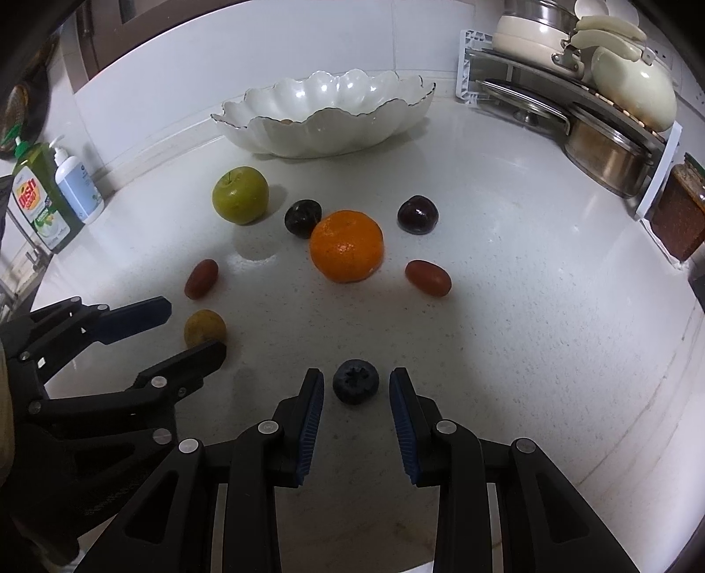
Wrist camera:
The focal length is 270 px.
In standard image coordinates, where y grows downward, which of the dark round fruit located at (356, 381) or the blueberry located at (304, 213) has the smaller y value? the blueberry
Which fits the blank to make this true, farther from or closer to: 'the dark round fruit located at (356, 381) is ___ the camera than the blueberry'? closer to
